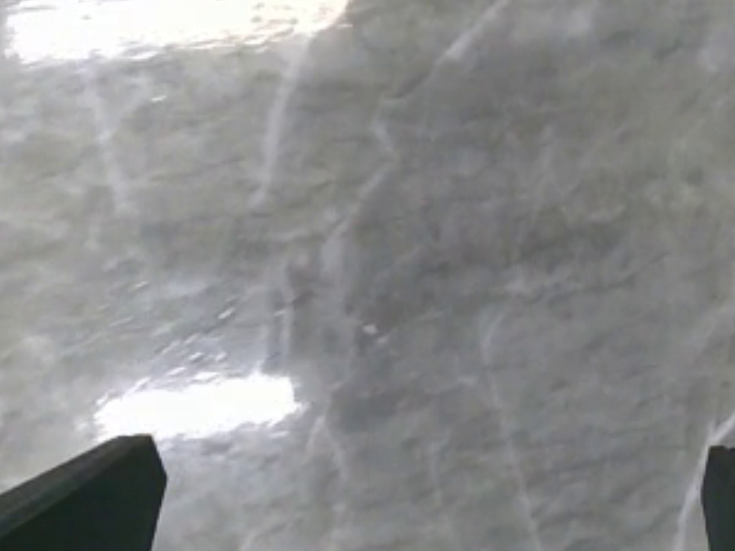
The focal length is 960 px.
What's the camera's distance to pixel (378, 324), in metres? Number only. 0.259
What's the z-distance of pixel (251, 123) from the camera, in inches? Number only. 9.8
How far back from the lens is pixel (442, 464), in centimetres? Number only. 26.8
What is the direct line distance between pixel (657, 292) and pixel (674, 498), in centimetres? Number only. 6.3
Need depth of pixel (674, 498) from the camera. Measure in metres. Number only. 0.272
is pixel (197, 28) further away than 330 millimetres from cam no
